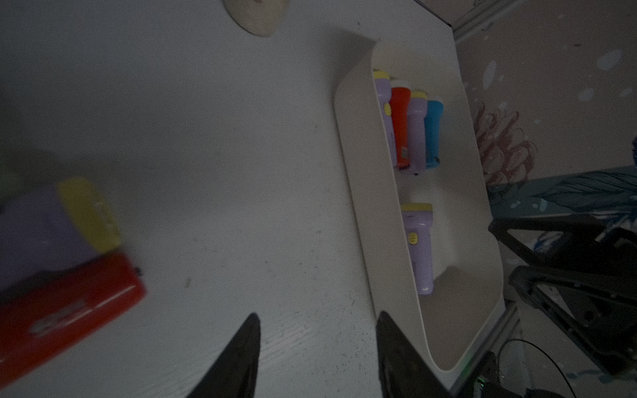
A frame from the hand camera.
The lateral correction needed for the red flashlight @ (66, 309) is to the left.
